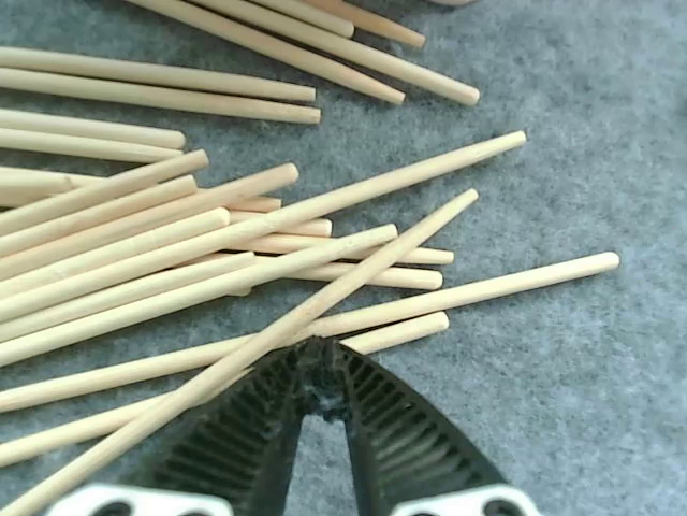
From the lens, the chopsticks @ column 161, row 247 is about 13.1cm away.
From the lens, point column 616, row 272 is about 15.3cm away.
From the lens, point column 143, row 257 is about 13.0cm away.
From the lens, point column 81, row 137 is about 14.0cm away.
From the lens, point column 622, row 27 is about 17.1cm away.
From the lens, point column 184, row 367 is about 13.2cm away.
